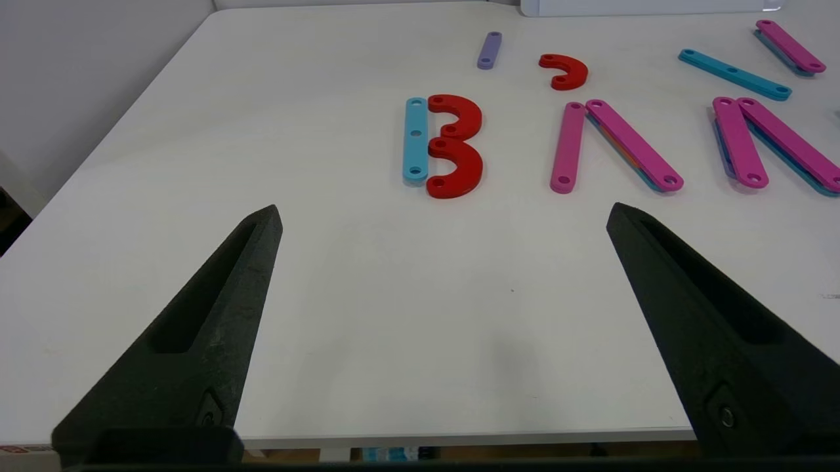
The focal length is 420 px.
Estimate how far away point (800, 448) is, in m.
0.061
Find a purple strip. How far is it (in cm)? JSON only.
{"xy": [488, 54], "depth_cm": 47.5}
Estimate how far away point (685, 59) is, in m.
0.463
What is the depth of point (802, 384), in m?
0.065
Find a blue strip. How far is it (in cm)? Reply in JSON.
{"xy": [774, 90], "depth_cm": 40.5}
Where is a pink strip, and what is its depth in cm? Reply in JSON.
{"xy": [663, 176], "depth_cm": 31.8}
